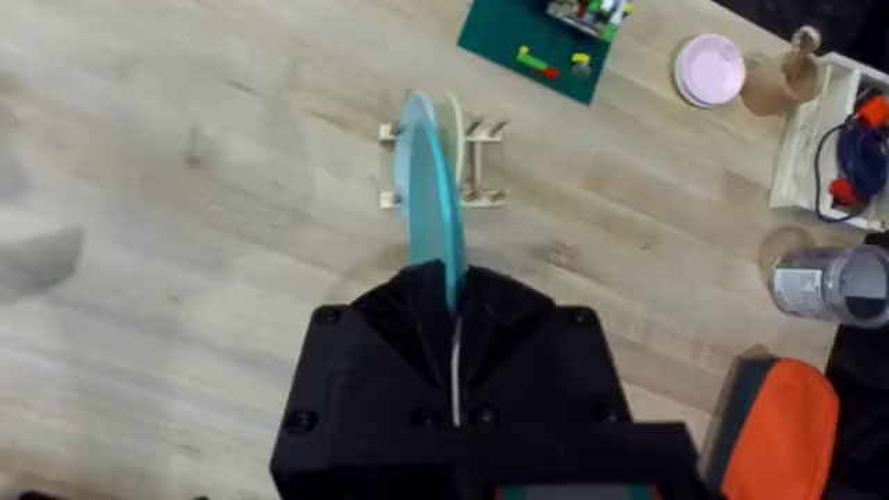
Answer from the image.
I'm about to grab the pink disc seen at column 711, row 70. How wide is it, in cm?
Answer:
roughly 8.0 centimeters
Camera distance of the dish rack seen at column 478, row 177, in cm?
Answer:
Approximately 52.9 centimeters.
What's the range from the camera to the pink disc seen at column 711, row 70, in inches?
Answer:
23.0 inches from the camera.
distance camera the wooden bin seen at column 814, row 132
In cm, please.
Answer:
Roughly 59.2 centimeters.
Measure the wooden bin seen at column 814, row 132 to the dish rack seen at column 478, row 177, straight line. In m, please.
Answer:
Somewhere around 0.406 meters.
